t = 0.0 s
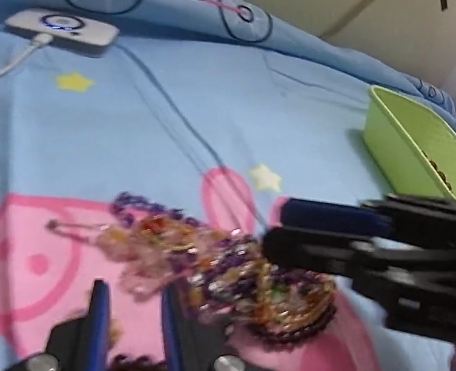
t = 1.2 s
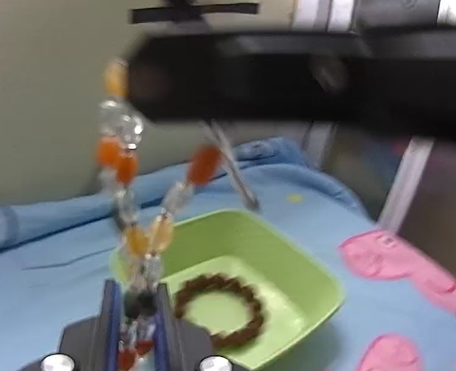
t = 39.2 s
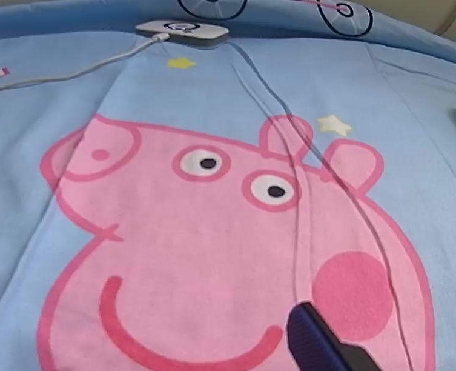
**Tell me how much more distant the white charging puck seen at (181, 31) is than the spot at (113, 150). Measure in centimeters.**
That's about 14.9 cm.

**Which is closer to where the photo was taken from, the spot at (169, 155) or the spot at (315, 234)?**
the spot at (315, 234)

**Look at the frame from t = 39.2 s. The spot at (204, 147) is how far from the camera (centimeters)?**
About 23.0 cm.

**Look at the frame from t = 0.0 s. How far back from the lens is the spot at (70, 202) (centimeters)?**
Its depth is about 18.2 cm.

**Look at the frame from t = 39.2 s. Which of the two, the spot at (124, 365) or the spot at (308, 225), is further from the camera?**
It's the spot at (308, 225).

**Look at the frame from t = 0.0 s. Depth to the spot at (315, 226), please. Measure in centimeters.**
Around 18.9 cm.

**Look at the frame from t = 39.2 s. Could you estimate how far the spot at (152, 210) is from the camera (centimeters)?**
Roughly 18.7 cm.

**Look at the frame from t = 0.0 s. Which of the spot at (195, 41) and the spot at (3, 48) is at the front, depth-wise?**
The spot at (3, 48) is the nearer one.

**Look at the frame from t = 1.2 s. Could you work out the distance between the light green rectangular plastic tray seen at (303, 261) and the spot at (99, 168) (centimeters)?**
Estimated: 27.1 cm.

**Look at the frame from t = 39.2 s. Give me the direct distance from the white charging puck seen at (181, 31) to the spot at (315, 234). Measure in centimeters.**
About 27.7 cm, straight-line.

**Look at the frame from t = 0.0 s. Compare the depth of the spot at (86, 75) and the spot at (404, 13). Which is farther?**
the spot at (404, 13)

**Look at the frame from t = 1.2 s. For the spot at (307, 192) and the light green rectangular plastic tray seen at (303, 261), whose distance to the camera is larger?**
Looks like the spot at (307, 192).

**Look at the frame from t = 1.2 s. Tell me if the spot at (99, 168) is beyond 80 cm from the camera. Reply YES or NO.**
NO

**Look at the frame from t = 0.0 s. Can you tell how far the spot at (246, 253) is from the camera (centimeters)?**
Depth: 20.3 cm.

